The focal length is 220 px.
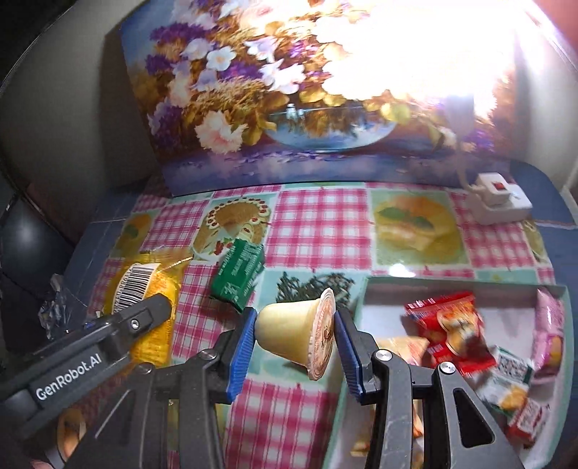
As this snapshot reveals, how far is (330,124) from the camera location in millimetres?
246

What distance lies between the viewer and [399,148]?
0.242 meters

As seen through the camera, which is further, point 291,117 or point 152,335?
point 291,117

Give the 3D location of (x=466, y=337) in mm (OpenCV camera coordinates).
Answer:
(131, 63, 122)

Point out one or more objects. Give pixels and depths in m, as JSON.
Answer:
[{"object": "checked bench", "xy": [318, 224], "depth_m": 0.270}]

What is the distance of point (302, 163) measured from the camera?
294 millimetres

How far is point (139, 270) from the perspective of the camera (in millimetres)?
126

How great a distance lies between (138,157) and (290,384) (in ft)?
2.056

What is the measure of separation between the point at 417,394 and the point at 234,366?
0.071 metres

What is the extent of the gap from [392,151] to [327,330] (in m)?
0.253

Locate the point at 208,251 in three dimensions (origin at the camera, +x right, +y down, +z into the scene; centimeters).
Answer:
(-11.5, -0.3, 28.7)

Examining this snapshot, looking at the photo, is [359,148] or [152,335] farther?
[359,148]

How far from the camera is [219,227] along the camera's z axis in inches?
12.09

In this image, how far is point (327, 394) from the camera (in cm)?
16.9

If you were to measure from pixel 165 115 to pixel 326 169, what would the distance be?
0.276 meters

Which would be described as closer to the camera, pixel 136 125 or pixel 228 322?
pixel 228 322

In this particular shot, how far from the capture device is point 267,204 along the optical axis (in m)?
0.307

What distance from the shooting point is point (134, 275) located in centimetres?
12.2
